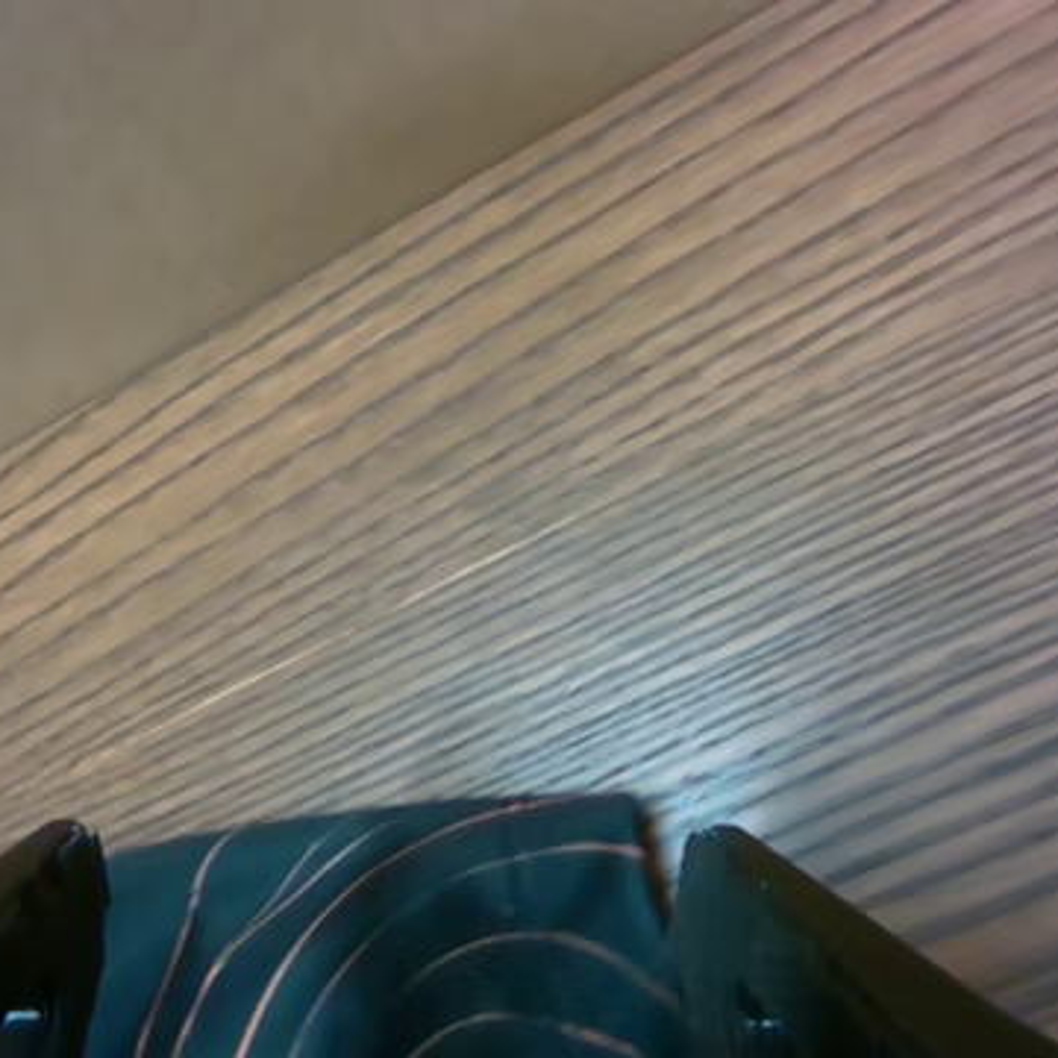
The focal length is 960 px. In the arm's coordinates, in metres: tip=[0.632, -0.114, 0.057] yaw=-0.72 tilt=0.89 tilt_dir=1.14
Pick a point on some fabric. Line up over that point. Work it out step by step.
Fabric: pixel (439, 930)
Going straight down, the gripper lands at: (499, 894)
Offset right in the image ≈ -0.009 m
Offset up in the image ≈ -0.005 m
Image right, in the arm's axes = (cos(yaw), sin(yaw)) = (cos(-0.72), sin(-0.72)) = (0.752, -0.659)
Image up, in the arm's axes = (-sin(yaw), cos(yaw)) = (0.659, 0.752)
Move = offset right · image right + offset up · image up = -0.009 · (0.752, -0.659) + (-0.005) · (0.659, 0.752) = (-0.010, 0.002) m
Goal = tip + move = (0.632, -0.114) + (-0.010, 0.002) = (0.622, -0.112) m
Distance to move = √((-0.010)² + 0.002²) = 0.010 m
Lined up already (within 0.02 m)? 0.010 < 0.02, so yes
